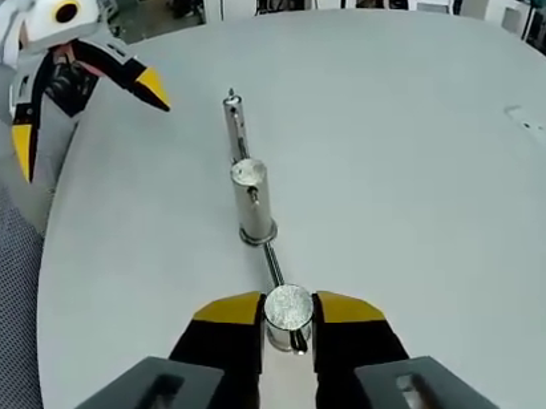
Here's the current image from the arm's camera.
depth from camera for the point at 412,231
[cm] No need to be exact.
approx. 19 cm
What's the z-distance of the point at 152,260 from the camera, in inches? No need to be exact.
approx. 7 in
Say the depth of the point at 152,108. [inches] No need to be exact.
approx. 12 in
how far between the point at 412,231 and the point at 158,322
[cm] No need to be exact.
approx. 19 cm
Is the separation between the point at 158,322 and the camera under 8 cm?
no
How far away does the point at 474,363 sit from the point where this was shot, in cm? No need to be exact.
approx. 13 cm
